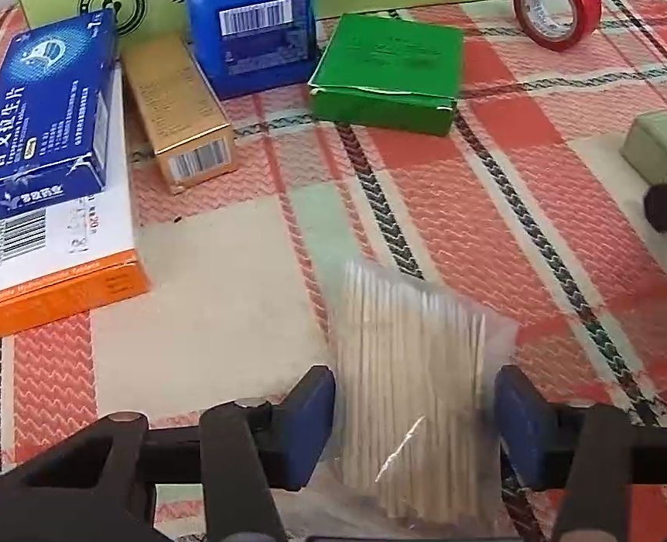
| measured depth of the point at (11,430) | 16.7 cm |
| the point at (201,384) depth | 17.7 cm |
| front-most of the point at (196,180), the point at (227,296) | The point at (227,296) |
